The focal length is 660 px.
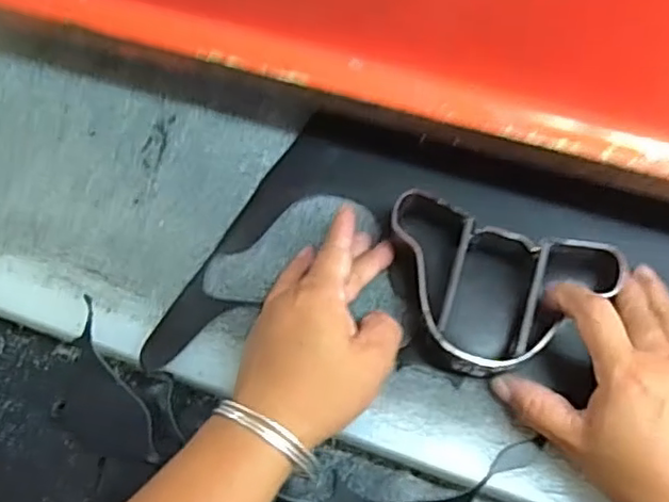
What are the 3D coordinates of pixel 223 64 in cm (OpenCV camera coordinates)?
(-7.2, -12.1, 42.8)

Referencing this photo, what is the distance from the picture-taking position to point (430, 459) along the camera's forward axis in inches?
15.24

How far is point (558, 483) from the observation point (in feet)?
1.231

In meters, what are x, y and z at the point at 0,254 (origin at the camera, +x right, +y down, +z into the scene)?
(-0.226, 0.002, 0.447)

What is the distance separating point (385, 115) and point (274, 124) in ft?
0.324

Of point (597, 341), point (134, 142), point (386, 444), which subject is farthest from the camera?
point (134, 142)

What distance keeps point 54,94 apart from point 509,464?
1.348 ft

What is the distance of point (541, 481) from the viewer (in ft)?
1.235

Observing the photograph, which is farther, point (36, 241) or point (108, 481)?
point (36, 241)

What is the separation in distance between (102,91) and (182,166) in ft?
0.309

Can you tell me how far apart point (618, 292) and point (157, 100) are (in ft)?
1.137

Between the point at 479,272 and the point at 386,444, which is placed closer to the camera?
the point at 386,444

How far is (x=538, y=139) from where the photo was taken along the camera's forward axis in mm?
394

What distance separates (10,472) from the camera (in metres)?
0.408

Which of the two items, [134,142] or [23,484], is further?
[134,142]

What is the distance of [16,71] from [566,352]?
44.6 cm

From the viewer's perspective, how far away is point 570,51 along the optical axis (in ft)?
1.228

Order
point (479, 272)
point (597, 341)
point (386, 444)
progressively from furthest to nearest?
point (479, 272), point (386, 444), point (597, 341)

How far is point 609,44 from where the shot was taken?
1.199 feet

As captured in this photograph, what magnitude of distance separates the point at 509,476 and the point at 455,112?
0.711 ft

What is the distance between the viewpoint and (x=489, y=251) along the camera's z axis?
0.434 meters

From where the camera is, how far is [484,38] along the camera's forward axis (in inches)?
15.07

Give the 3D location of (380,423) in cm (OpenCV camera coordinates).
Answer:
(2.8, 10.3, 39.3)
